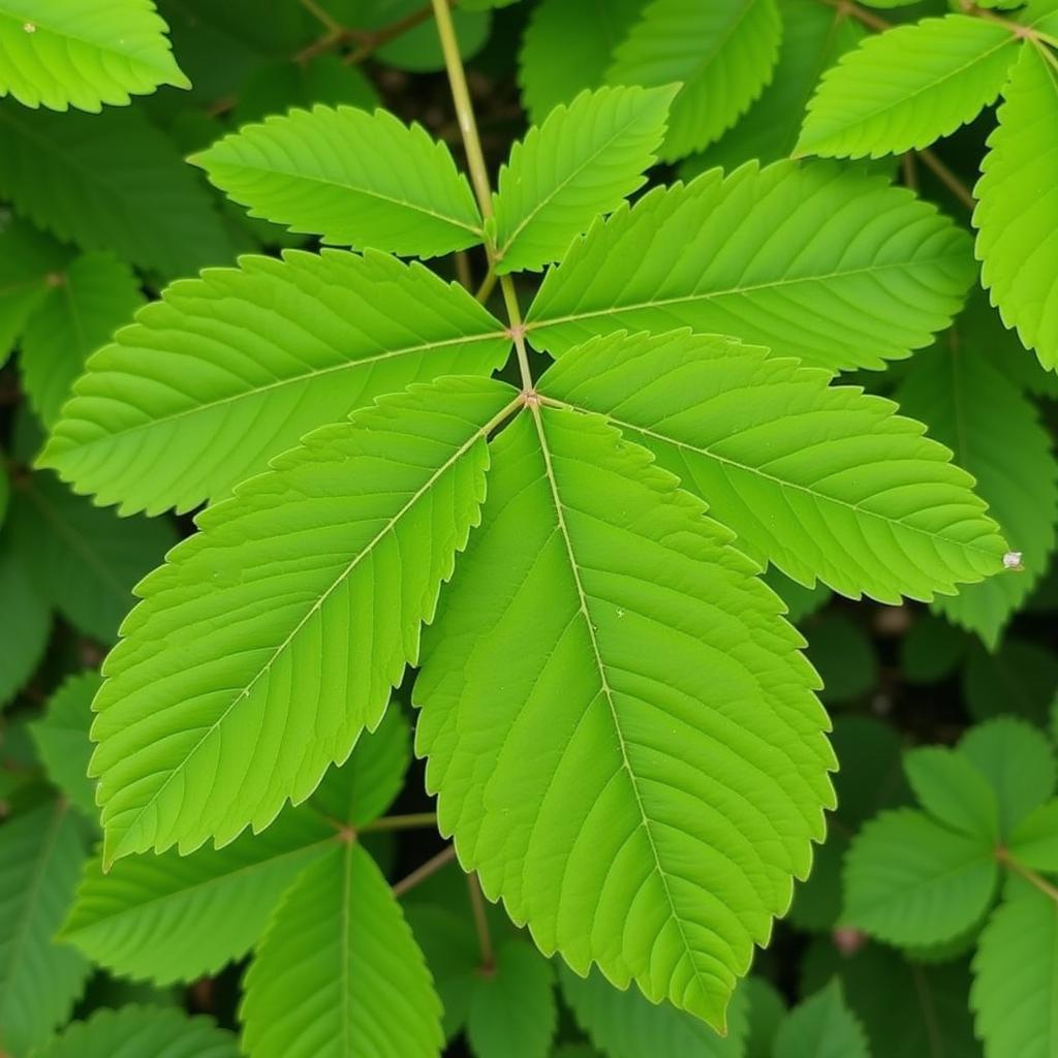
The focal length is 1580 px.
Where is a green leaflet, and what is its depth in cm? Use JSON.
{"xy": [622, 716], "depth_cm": 25.1}
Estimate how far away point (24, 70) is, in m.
0.276
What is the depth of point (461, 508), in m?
0.253
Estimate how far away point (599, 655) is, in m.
0.252
